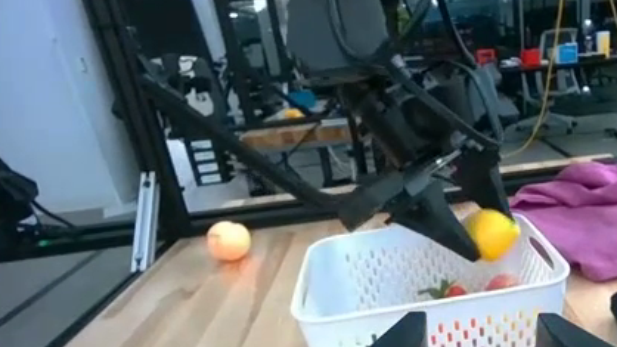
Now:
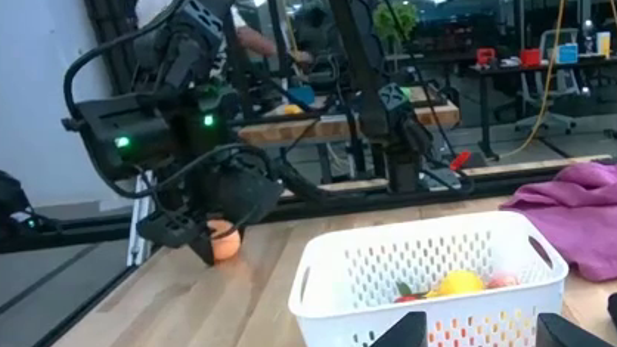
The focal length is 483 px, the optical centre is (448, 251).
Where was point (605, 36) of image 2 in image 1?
[605, 35]
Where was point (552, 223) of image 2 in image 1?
[554, 223]
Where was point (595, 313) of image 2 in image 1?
[598, 313]
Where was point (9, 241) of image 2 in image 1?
[13, 249]
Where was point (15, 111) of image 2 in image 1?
[19, 120]
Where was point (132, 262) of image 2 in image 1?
[136, 268]
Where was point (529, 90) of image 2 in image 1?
[529, 91]
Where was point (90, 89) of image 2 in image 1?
[95, 98]
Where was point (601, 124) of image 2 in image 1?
[602, 123]
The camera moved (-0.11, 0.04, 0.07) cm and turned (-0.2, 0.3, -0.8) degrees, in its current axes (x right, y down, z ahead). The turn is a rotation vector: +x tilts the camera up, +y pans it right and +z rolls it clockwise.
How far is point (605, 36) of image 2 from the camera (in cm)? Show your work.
Match in image 1: (605, 35)
Lens distortion: small
Corrected for the turn = (605, 35) rotated by (0.2, -0.3, 0.8) degrees = (605, 36)
Disparity in x = 605 − 605 = 0 px, too small to triangulate
Depth ≈ 364.6 cm
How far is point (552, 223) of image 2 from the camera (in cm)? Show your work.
Match in image 1: (554, 223)
Lens distortion: small
Corrected for the turn = (554, 223) rotated by (0.2, -0.3, 0.8) degrees = (552, 223)
Disparity in x = 552 − 552 = 0 px, too small to triangulate
Depth ≈ 62.8 cm
